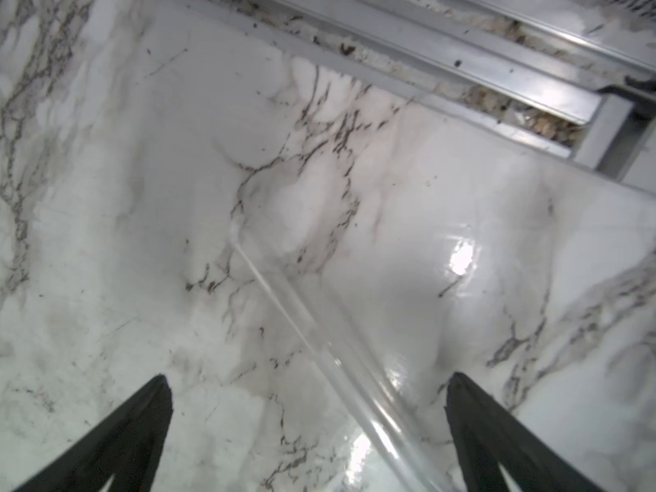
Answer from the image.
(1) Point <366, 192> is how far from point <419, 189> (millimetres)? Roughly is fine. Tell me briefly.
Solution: About 18 mm apart.
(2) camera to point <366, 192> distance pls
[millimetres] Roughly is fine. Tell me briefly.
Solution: Its depth is about 99 mm.
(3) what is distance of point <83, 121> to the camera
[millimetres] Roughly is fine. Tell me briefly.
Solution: 102 mm or so.
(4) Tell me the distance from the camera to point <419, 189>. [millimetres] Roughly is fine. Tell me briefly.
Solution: Roughly 98 mm.
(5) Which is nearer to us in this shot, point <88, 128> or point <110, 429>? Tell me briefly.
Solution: Point <110, 429> is the nearer one.
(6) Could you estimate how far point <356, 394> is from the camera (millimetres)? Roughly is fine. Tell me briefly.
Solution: Maybe 115 mm.
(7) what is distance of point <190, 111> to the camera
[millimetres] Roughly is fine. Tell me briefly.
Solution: 98 mm from the camera.
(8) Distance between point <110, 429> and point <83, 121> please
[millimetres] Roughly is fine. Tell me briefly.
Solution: Looks like 107 mm.
